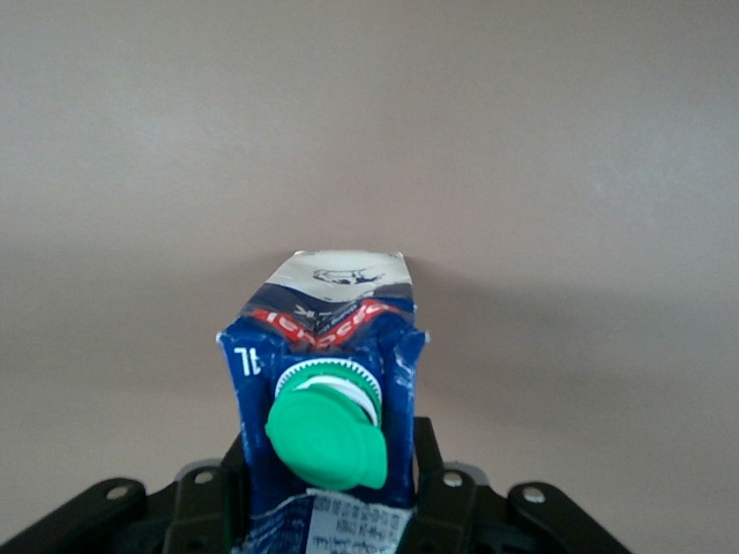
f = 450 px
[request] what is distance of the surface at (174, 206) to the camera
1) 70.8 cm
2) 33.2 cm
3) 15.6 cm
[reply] 2) 33.2 cm
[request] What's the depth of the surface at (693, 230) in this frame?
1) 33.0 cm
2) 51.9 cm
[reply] 1) 33.0 cm
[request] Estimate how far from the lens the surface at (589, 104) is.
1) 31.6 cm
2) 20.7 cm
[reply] 1) 31.6 cm
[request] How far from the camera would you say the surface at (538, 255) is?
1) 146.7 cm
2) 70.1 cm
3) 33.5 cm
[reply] 3) 33.5 cm
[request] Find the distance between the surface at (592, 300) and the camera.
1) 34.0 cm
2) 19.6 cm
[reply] 1) 34.0 cm
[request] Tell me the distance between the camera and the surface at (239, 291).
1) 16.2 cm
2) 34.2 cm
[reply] 2) 34.2 cm
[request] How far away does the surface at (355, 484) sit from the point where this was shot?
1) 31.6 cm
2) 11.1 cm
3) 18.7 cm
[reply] 2) 11.1 cm
